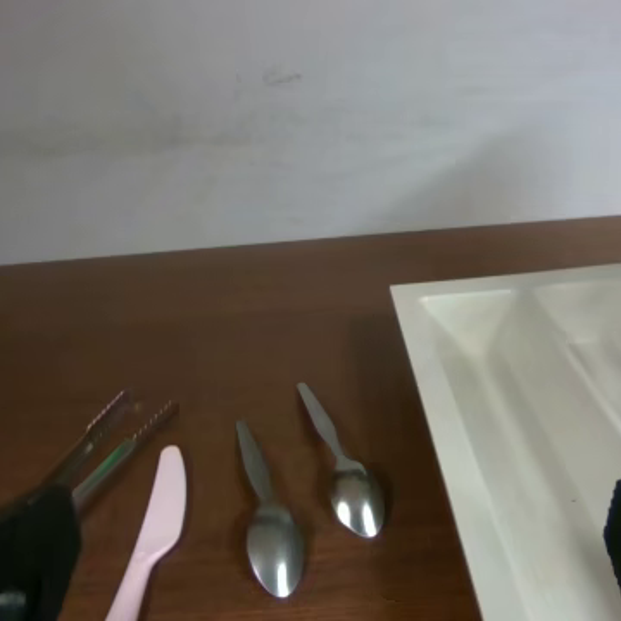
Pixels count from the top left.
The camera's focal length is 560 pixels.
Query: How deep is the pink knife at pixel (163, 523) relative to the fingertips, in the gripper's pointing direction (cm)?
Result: 15.0 cm
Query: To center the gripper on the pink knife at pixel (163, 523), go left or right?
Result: Left
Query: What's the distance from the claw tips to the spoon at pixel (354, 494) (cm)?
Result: 21.2 cm
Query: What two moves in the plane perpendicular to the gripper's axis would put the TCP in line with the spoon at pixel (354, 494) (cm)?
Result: 0.4 cm to the right / 14.6 cm down
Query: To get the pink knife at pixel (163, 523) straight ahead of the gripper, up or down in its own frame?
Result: Down
